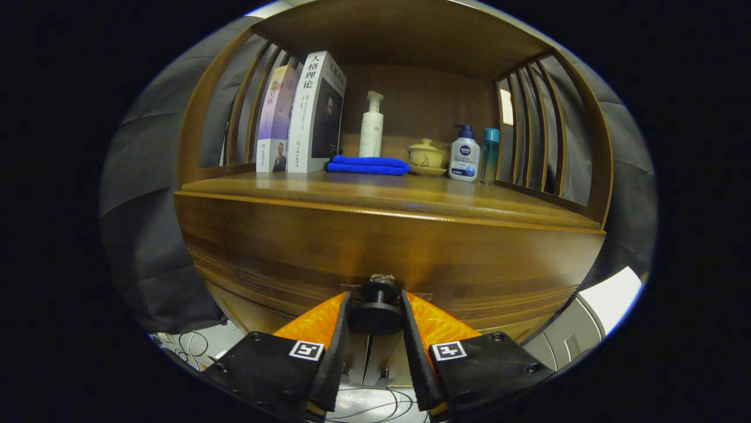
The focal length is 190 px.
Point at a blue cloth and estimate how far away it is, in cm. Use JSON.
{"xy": [350, 165], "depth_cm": 30.3}
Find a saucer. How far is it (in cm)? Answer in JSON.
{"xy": [423, 171], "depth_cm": 34.7}
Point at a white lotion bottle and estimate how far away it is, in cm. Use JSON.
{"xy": [465, 148], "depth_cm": 33.9}
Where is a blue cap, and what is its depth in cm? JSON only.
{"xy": [491, 133], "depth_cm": 30.3}
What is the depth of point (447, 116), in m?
0.393
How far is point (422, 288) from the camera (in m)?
0.143
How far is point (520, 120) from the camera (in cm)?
27.5
